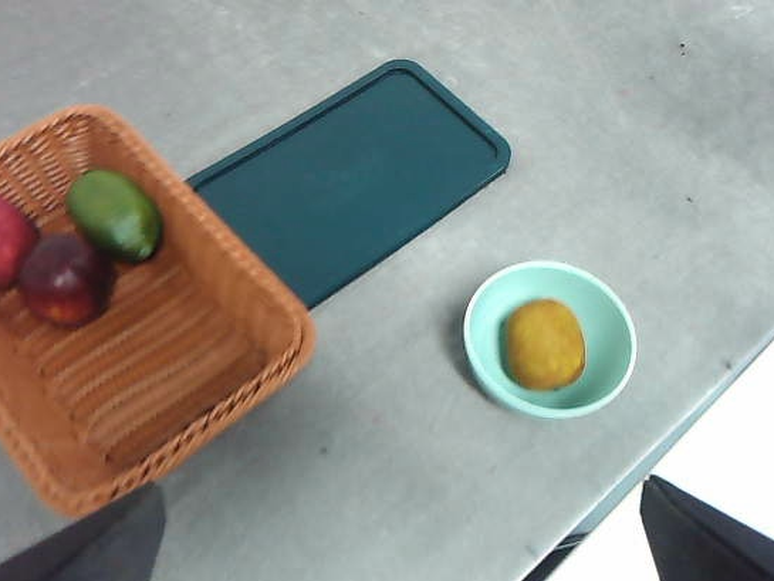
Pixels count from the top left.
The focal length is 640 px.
Exercise: find the lateral displacement from the fingertips to the yellow-brown fruit.
(A) left 98 millimetres (B) right 98 millimetres
(B)
Advance the TCP 100 millimetres along its approach direction: would it remain short of the yellow-brown fruit?
(A) No (B) Yes
(B)
How far to the left or right of where the gripper is pointing is the bowl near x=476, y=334?
(A) right 53 millimetres (B) left 53 millimetres
(A)
Can you tell how far the bowl is from the camera?
(A) 487 millimetres (B) 906 millimetres (C) 1686 millimetres
(A)
